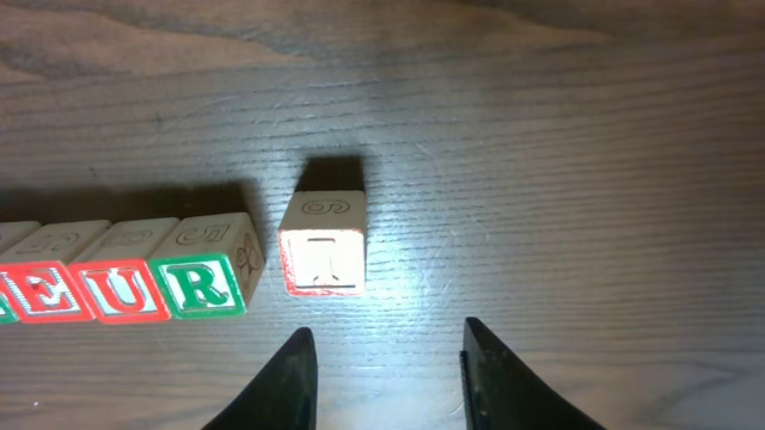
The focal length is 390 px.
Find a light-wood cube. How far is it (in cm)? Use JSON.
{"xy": [46, 300], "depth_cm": 14.8}
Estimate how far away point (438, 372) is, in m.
0.21
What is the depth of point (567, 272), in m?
0.18
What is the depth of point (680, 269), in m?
0.18
